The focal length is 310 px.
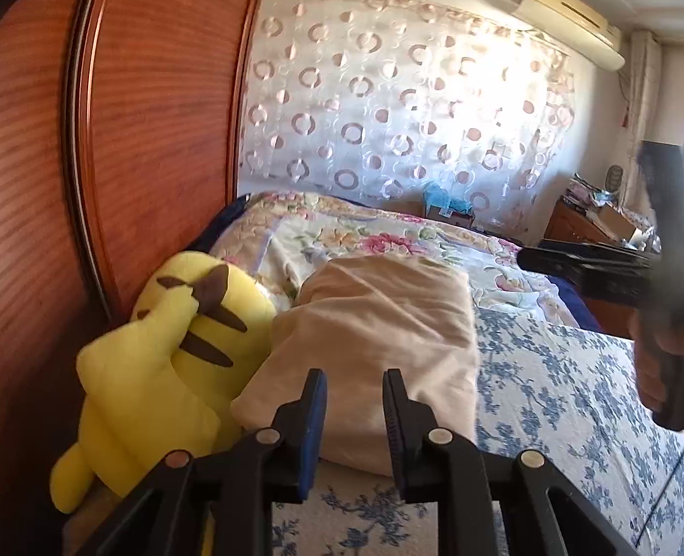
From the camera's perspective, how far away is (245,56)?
0.822 meters

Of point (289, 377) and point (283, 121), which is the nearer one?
point (289, 377)

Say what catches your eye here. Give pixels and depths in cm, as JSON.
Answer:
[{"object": "bed", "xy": [558, 392], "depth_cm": 25.3}, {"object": "folded beige garment", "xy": [375, 338], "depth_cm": 22.9}, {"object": "yellow plush toy", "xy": [162, 358], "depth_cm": 28.7}]

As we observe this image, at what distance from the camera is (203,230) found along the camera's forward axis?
0.938m

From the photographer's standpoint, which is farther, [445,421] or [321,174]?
[321,174]

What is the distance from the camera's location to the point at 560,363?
293 millimetres

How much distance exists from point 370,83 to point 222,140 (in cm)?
114.7

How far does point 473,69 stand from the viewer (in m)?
1.461

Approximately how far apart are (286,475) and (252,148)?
210.1 centimetres

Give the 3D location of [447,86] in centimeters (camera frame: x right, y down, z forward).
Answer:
(64.0, -121.8, 155.8)

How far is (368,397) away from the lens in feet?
0.622

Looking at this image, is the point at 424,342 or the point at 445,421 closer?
the point at 445,421

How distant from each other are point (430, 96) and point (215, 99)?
138.2cm

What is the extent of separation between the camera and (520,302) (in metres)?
0.919

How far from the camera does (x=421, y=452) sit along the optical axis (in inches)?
2.74

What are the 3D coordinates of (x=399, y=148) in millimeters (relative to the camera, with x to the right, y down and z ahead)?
(358, -837, 1813)

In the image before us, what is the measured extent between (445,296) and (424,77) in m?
1.834

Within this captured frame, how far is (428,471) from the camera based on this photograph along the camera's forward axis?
64 mm
